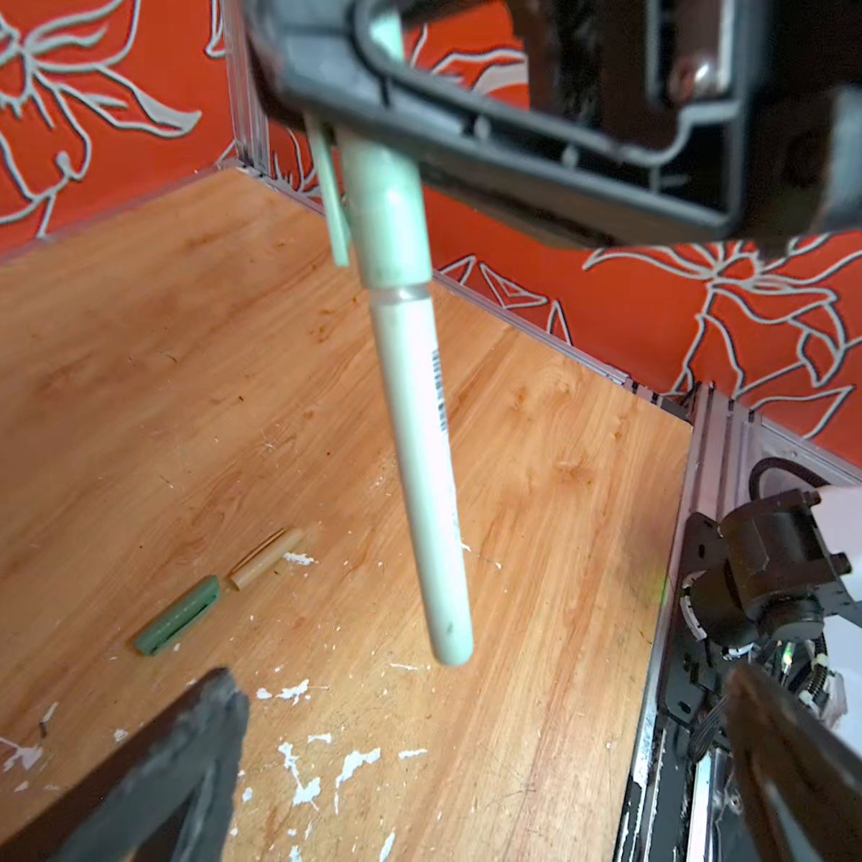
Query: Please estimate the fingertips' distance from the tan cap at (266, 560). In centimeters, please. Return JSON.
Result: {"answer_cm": 31.7}
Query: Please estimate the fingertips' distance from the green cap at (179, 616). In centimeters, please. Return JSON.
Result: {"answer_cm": 32.1}
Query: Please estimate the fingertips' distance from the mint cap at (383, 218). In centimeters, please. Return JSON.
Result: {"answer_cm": 8.5}
